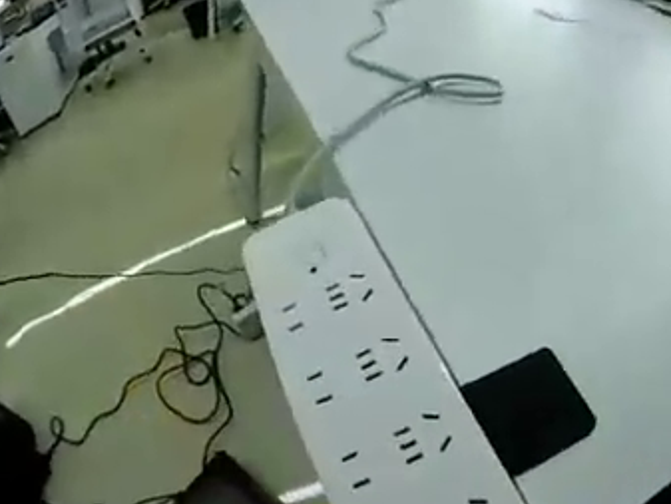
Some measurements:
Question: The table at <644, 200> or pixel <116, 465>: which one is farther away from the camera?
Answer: pixel <116, 465>

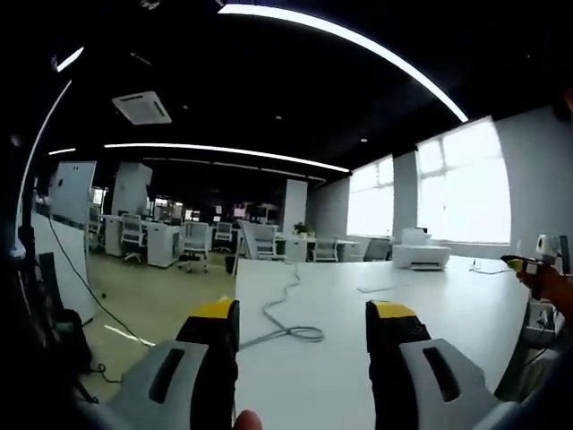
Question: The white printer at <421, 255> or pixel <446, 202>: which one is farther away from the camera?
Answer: pixel <446, 202>

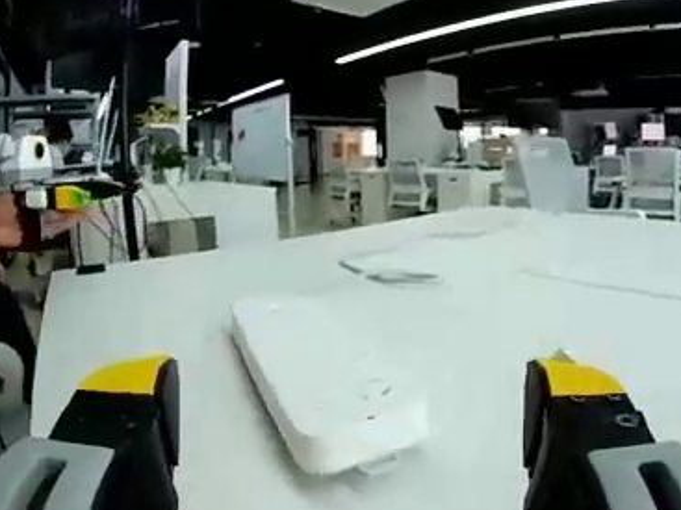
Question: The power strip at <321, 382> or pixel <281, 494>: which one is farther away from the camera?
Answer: the power strip at <321, 382>

